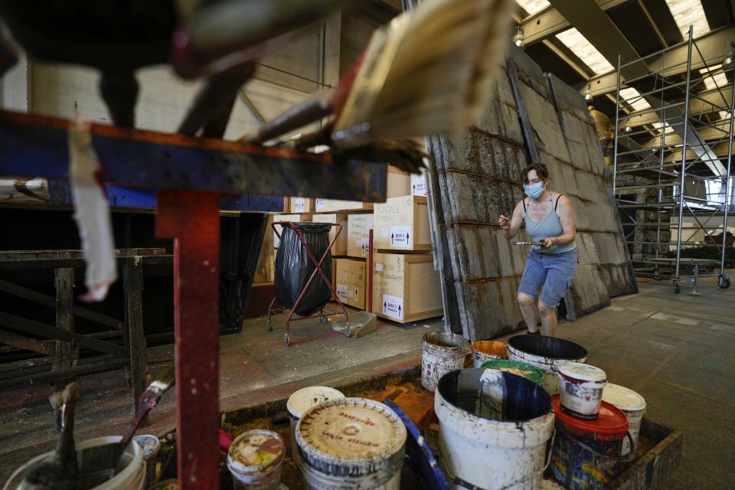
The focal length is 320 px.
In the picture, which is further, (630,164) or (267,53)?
(630,164)

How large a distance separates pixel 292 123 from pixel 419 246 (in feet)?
10.5

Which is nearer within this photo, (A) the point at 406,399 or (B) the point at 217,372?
(B) the point at 217,372

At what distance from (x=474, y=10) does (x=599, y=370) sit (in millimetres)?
1686

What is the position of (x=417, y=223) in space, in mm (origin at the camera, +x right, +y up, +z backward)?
(602, 253, -3883)

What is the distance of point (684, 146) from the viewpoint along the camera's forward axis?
6070mm

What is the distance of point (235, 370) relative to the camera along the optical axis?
268 centimetres

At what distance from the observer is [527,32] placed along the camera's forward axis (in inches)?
255

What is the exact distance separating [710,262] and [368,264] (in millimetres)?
7346

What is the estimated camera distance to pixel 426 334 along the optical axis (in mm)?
2449

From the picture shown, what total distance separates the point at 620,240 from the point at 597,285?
2079 mm

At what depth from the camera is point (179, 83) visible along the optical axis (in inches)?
203

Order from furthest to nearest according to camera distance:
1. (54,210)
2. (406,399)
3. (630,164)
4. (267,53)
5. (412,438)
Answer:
(630,164) > (54,210) > (406,399) > (412,438) > (267,53)

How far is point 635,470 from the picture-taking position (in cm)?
140

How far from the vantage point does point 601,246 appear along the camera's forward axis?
5.74 m

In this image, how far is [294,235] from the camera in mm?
3662

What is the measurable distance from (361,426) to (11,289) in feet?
8.24

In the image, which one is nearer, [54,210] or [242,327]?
[54,210]

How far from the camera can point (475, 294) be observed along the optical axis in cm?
341

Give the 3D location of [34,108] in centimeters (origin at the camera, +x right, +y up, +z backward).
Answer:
(-422, 173, -411)

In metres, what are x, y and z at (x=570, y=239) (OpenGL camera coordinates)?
(1.73, 0.05, -2.76)

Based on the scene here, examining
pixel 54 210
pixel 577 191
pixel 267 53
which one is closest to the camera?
pixel 267 53

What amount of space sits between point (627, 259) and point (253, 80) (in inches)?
316
